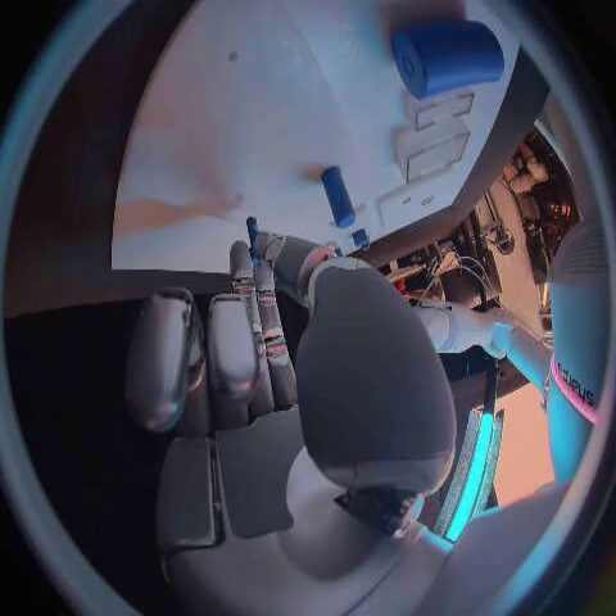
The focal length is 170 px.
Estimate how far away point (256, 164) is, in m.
0.107
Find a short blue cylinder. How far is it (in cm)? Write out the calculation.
Location: (333, 180)
Endpoints: (328, 168), (348, 226)
Apparent size = √((348 - 328)² + (226 - 168)²) = 61 px
Actual size ≈ 4.5 cm
Distance from the camera = focal length · actual size / apparent size = 170 · 4.5 / 61 = 12.5 cm
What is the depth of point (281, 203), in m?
0.158
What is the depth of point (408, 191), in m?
0.183
